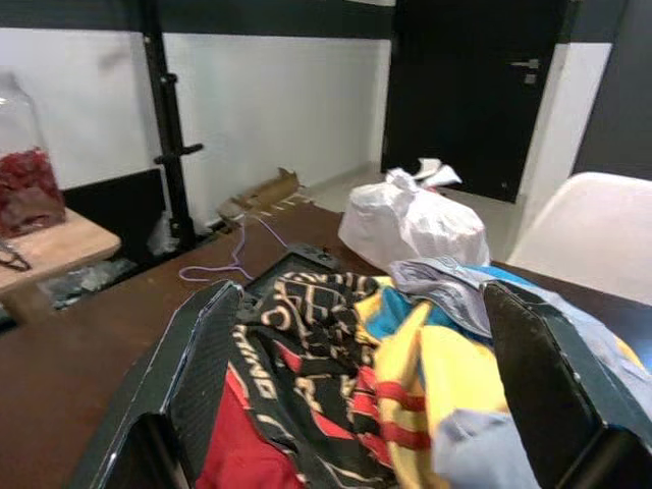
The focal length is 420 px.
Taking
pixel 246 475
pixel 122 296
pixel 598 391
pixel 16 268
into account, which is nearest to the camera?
pixel 598 391

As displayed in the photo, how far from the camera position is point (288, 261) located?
685 millimetres

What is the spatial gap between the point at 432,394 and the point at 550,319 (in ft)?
0.682

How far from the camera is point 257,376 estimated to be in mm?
349

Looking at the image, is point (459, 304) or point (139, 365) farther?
point (459, 304)

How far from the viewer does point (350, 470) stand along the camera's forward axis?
0.299 m

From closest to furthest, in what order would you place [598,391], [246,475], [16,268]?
[598,391]
[246,475]
[16,268]

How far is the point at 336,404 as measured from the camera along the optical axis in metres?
0.345

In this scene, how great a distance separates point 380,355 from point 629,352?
8.32 inches

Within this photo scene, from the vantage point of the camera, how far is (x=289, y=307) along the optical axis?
44.4cm

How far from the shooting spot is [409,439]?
28.5 cm

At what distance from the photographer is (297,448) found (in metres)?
0.301

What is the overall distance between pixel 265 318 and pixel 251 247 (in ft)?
1.032

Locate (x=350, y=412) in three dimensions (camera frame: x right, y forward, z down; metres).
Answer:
(0.018, 0.338, 0.137)

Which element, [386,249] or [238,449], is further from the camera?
[386,249]

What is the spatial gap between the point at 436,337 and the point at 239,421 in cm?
16.0

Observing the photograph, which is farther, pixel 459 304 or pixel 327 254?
pixel 327 254

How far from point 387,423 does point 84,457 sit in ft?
0.868

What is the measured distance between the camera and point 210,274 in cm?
64.8

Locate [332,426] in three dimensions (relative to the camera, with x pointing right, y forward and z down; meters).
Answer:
(0.003, 0.329, 0.145)

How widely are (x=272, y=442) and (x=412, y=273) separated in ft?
0.721

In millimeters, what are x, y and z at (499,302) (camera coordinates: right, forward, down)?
(42, 103, 15)

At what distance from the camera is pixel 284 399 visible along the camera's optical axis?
341 mm
